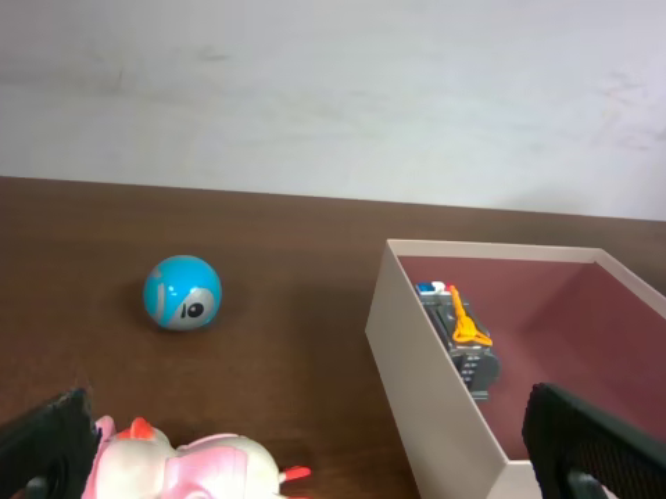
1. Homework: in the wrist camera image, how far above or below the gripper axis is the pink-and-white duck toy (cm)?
Down: 11.2 centimeters
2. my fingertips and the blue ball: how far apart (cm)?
25.6 centimeters
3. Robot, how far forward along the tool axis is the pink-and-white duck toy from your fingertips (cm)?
7.3 centimeters
